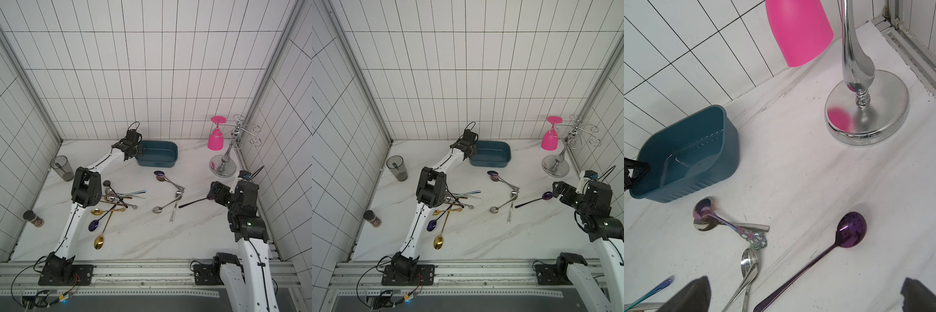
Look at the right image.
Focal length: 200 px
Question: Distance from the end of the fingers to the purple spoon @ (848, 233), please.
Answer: The fingertips are 193 millimetres from the purple spoon @ (848, 233).

